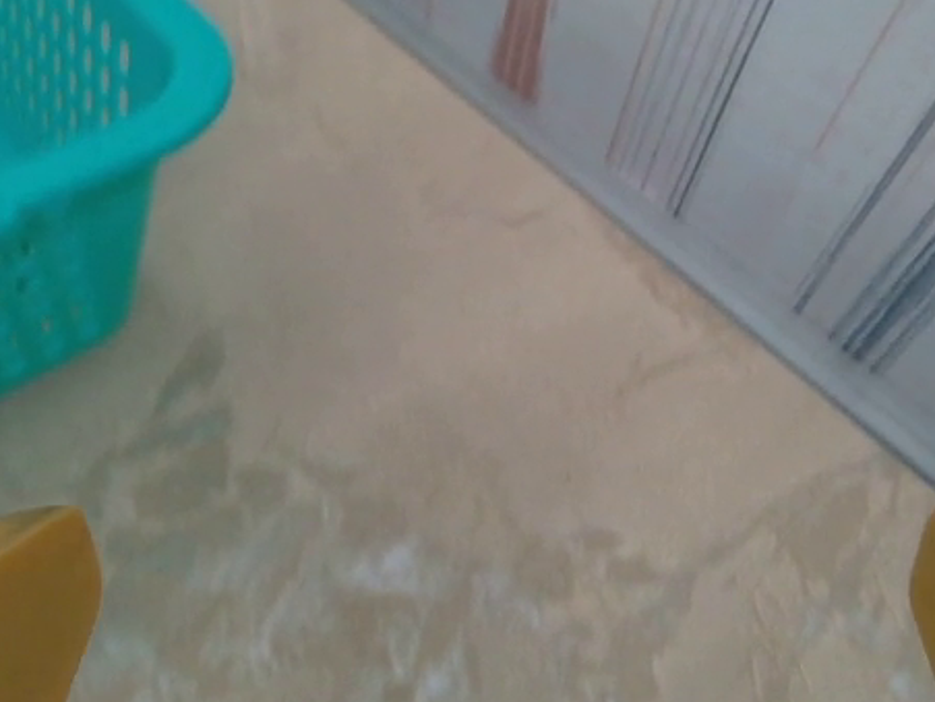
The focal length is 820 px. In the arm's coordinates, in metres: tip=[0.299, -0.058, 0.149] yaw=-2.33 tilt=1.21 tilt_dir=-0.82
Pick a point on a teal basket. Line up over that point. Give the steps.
Teal basket: at (67, 69)
Going straight down, the gripper lands: below the picture
Offset right in the picture: about -0.126 m
Offset up in the picture: about 0.169 m
Picture right, in the arm's axes = (cos(yaw), sin(yaw)) = (cos(-2.33), sin(-2.33)) = (-0.688, -0.725)
Picture up, in the arm's axes = (-sin(yaw), cos(yaw)) = (0.725, -0.688)
Move = offset right * picture right + offset up * picture up = -0.126 * (-0.688, -0.725) + 0.169 * (0.725, -0.688) = (0.209, -0.025) m
Goal = tip + move = (0.299, -0.058) + (0.209, -0.025) = (0.508, -0.083) m
Distance to move = sqrt(0.209^2 + (-0.025)^2) = 0.210 m
Already lined up (within 0.02 m)? 0.210 >= 0.02, so no
